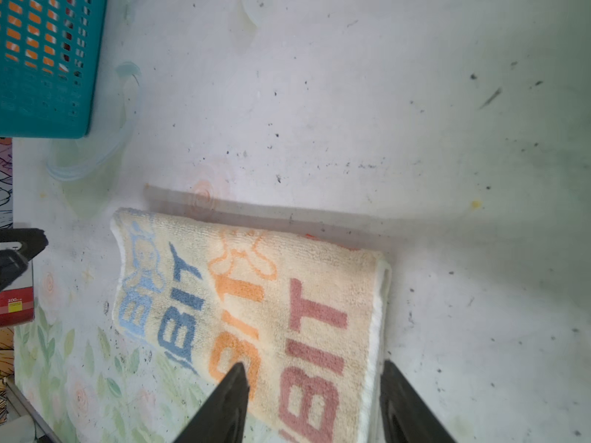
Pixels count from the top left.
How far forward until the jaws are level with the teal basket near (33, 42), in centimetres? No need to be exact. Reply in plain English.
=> Looking down the gripper's axis, the fingertips are behind the teal basket near (33, 42) by 25 cm.
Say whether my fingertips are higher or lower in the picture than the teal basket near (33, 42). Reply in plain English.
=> The fingertips are lower in the picture.
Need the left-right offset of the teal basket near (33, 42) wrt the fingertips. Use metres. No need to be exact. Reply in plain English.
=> The side offset from the fingertips to the teal basket near (33, 42) works out to 0.28 m to the left.
